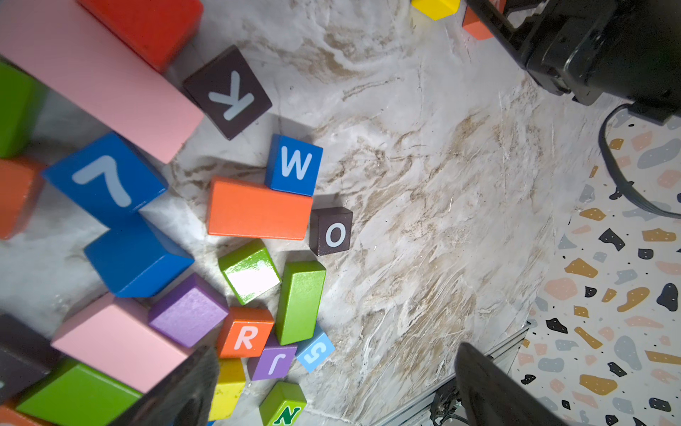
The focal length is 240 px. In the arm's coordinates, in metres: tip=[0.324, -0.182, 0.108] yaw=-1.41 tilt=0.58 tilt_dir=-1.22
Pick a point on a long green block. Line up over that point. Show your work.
Long green block: at (303, 274)
Going straight down, the gripper lands at: (270, 265)
Error right in the image ≈ 0.023 m
Error up in the image ≈ -0.015 m
Image right, in the arm's axes = (cos(yaw), sin(yaw)) = (cos(-1.41), sin(-1.41)) = (0.160, -0.987)
Image up, in the arm's axes = (-sin(yaw), cos(yaw)) = (0.987, 0.160)
Move = error right × image right + error up × image up = 0.023 × (0.160, -0.987) + (-0.015) × (0.987, 0.160) = (-0.011, -0.025) m
Goal = tip + move = (0.324, -0.182) + (-0.011, -0.025) = (0.313, -0.207) m
Distance to move = √((-0.011)² + (-0.025)²) = 0.027 m
Lined up already (within 0.02 m)? 0.027 ≥ 0.02, so no
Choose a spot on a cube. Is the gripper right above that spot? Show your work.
Cube: at (247, 265)
Going straight down, the gripper lands at: (270, 265)
Error right in the image ≈ -0.014 m
Error up in the image ≈ 0.004 m
Image right, in the arm's axes = (cos(yaw), sin(yaw)) = (cos(-1.41), sin(-1.41)) = (0.160, -0.987)
Image up, in the arm's axes = (-sin(yaw), cos(yaw)) = (0.987, 0.160)
Move = error right × image right + error up × image up = -0.014 × (0.160, -0.987) + 0.004 × (0.987, 0.160) = (0.002, 0.014) m
Goal = tip + move = (0.324, -0.182) + (0.002, 0.014) = (0.326, -0.168) m
Distance to move = √(0.002² + 0.014²) = 0.014 m
Lined up (within 0.02 m)? 0.014 < 0.02, so yes
